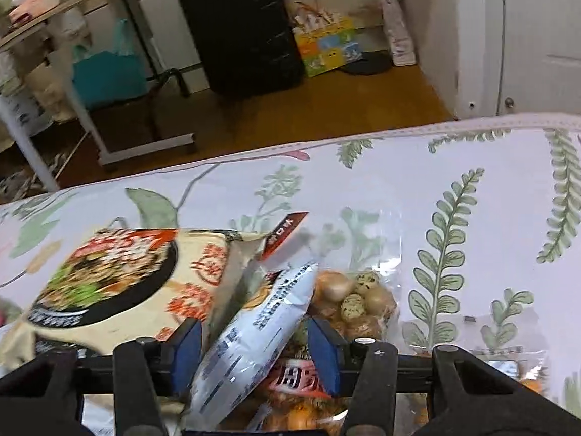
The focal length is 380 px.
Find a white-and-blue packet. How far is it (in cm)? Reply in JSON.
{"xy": [258, 330], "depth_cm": 17.2}
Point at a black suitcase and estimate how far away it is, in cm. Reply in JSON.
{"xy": [238, 26], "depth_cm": 120.2}
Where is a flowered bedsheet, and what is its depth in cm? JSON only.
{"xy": [486, 213], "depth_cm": 23.9}
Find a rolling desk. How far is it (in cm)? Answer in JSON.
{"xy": [78, 0], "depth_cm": 61.5}
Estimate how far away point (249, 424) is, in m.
0.18
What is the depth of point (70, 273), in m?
0.26
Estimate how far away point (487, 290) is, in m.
0.20
